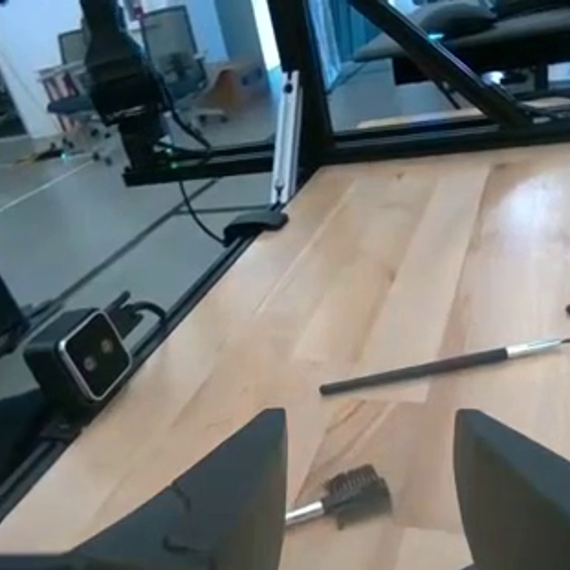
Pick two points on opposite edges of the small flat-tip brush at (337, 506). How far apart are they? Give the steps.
Actual size ≈ 2.1 cm
Opposite edges: (328, 482), (344, 525)
Apparent size = √((344 − 328)² + (525 − 482)²) = 46 px
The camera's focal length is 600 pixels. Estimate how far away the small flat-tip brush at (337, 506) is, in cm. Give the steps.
Depth = focal length × actual size ÷ apparent size = 600 × 2.1 ÷ 46 = 27.4 cm
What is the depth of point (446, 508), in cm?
25.3
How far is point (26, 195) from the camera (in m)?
4.226
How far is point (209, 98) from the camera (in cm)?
479.2
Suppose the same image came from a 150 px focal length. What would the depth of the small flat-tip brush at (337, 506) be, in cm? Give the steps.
Depth = focal length × actual size ÷ apparent size = 150 × 2.1 ÷ 46 = 6.8 cm
